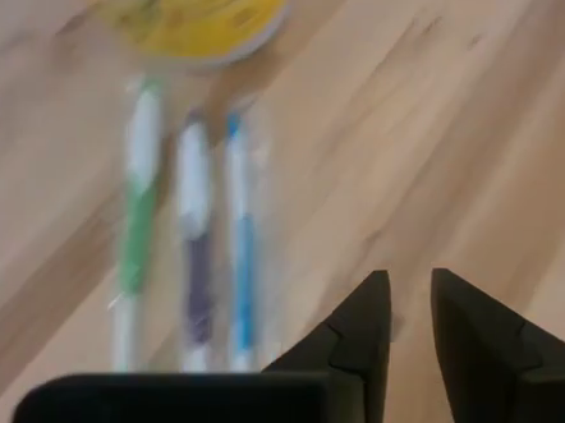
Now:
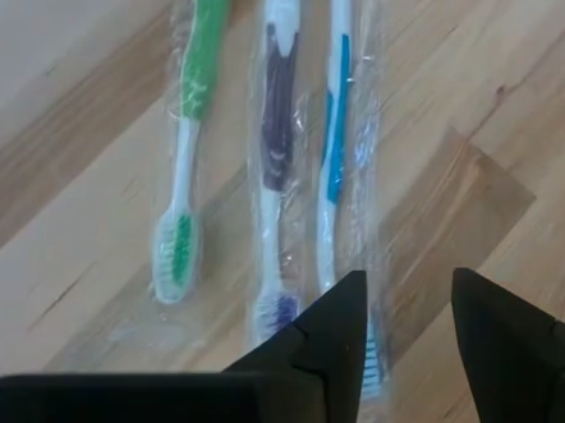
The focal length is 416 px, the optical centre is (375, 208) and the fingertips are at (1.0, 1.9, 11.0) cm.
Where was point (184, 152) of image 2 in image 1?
[126, 324]
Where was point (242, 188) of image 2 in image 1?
[172, 349]
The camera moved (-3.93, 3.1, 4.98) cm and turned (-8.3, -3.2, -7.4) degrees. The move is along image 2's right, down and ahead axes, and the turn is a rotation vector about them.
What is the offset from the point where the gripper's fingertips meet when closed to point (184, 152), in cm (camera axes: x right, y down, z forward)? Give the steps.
In image 1: (126, 324)
Lens distortion: small
Corrected for the turn = (126, 324) rotated by (8.3, 3.2, 7.4) degrees = (154, 229)
Parallax in y = 229 - 152 = 77 px
Pixels from centre = 229 - 208 = 21 px
Depth = (focal length * move down - pixels from centre * move ahead) / parallax = (416 * 3.1 - 21 * 4.98) / 77 = (1289.6 - 104.58) / 77 = 1185.02 / 77 = 15.4 cm
Right of the camera = (x - centre x) * depth / focal length = (184 - 375) * 15.4 / 416 = -7.1 cm
Down from the camera = (y - centre y) * depth / focal length = (152 - 208) * 15.4 / 416 = -2.1 cm
From the fingertips = (right, down, depth) - fingertips = (-7.1, -2.1, 15.4) - (1.0, 1.9, 11.0) = (-8.1, -4.0, 4.4) cm
Between the fingers? no
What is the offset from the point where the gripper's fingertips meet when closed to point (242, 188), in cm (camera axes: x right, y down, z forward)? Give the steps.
In image 1: (172, 349)
Lens distortion: small
Corrected for the turn = (172, 349) rotated by (8.3, 3.2, 7.4) degrees = (194, 258)
Parallax in y = 258 - 188 = 70 px
Pixels from centre = 258 - 208 = 50 px
Depth = (focal length * move down - pixels from centre * move ahead) / parallax = (416 * 3.1 - 50 * 4.98) / 70 = (1289.6 - 249) / 70 = 1040.6 / 70 = 14.9 cm
Right of the camera = (x - centre x) * depth / focal length = (242 - 375) * 14.9 / 416 = -4.8 cm
Down from the camera = (y - centre y) * depth / focal length = (188 - 208) * 14.9 / 416 = -0.7 cm
From the fingertips = (right, down, depth) - fingertips = (-4.8, -0.7, 14.9) - (1.0, 1.9, 11.0) = (-5.8, -2.6, 3.9) cm
Between the fingers? no
